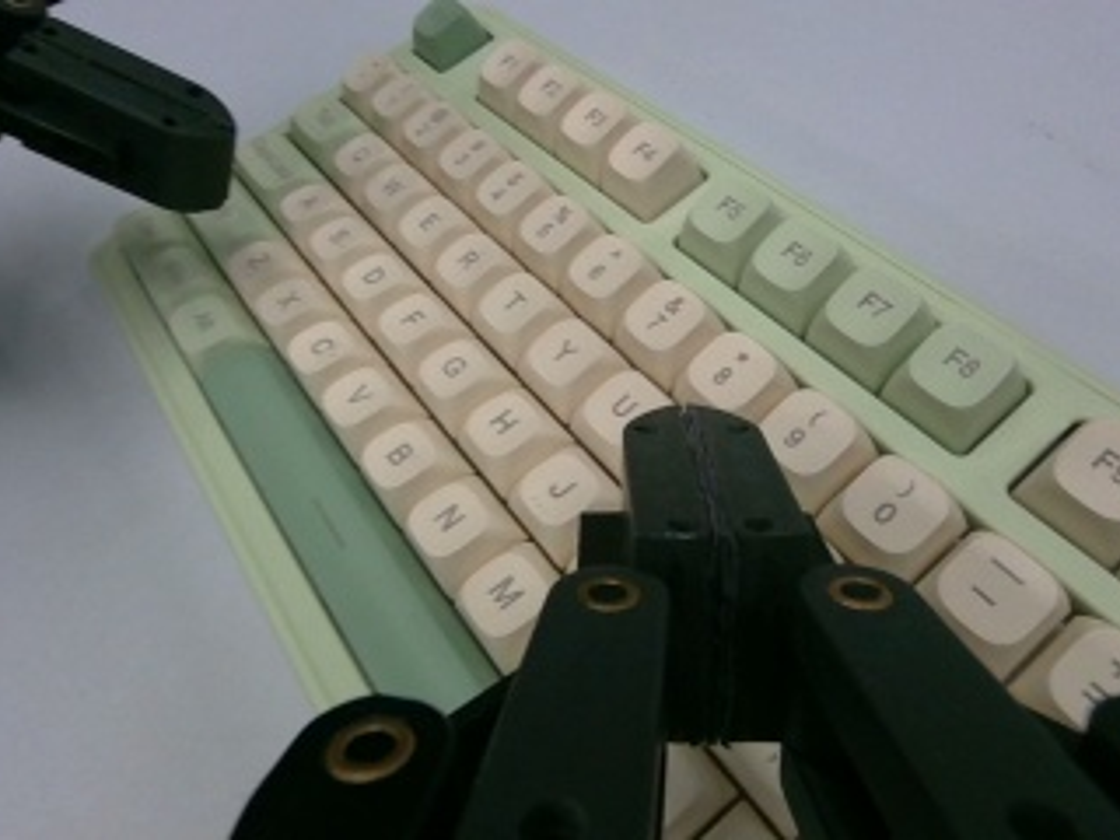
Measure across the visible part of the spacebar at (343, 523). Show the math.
Physical span ≈ 1.7 cm
Edges: (300, 553), (375, 503)
Span in the image = √((375 − 300)² + (553 − 503)²) = 90 px
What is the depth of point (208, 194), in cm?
16.5
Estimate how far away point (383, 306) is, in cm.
17.4
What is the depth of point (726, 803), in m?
0.108
